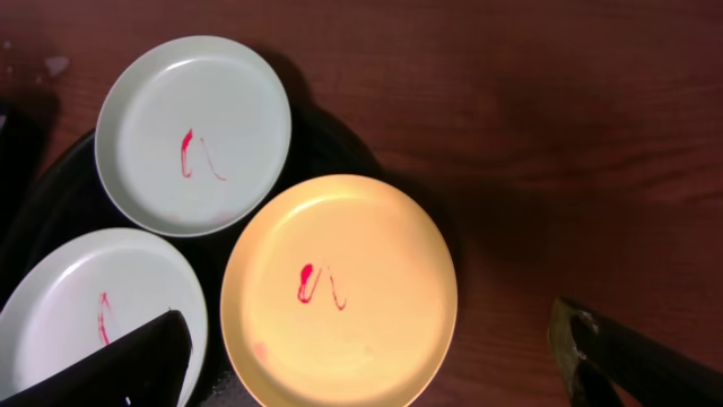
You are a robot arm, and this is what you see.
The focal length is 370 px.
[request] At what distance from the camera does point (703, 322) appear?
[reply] Around 27.3 centimetres
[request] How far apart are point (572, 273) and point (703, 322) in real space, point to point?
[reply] Around 9.5 centimetres
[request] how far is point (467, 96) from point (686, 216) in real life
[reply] Around 20.6 centimetres
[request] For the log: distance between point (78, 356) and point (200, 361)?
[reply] Around 11.8 centimetres
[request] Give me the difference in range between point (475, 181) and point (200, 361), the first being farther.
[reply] Around 4.3 centimetres
